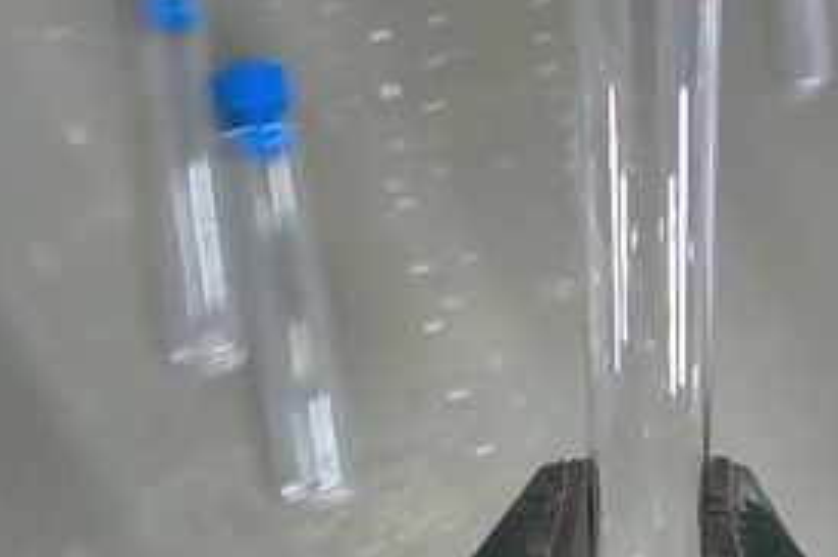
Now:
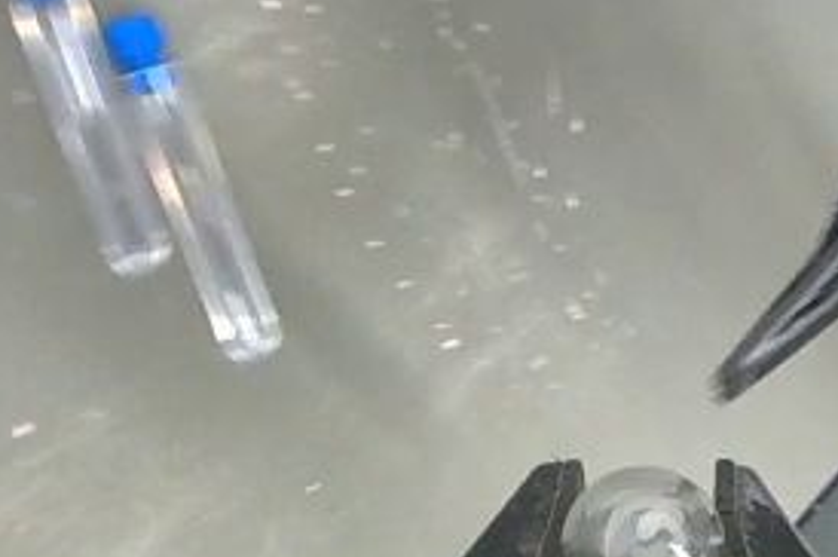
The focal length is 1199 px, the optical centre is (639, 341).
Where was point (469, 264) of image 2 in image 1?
[560, 439]
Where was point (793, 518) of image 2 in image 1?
out of view
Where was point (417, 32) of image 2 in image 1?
[545, 156]
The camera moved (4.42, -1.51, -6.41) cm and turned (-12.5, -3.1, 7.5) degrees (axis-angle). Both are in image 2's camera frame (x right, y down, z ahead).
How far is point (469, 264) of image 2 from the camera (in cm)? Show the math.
Same point in image 1: (560, 439)
Lens distortion: small
With the camera's turn undone = (560, 439) rotated by (12.5, 3.1, -7.5) degrees = (621, 182)
Disparity in x = 621 − 469 = 152 px
Pixels from centre = 621 − 639 = -18 px
Depth = (focal length × move right − pixels from centre × move ahead) ÷ disparity = (1199 × 4.42 − (-18) × (-6.41)) ÷ 152 = (5299.58 − 115.38) ÷ 152 = 5184.2 ÷ 152 = 34.1 cm
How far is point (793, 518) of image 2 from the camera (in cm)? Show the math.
Same point in image 1: out of view, so can't triangulate
Estimated depth ≈ 41.6 cm
